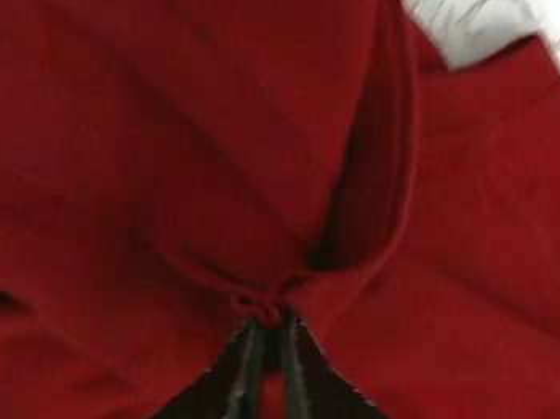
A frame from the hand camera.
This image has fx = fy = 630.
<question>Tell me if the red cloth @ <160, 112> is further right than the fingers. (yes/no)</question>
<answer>no</answer>
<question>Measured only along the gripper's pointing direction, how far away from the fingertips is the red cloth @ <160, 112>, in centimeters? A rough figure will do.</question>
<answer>Still 5 centimeters.</answer>
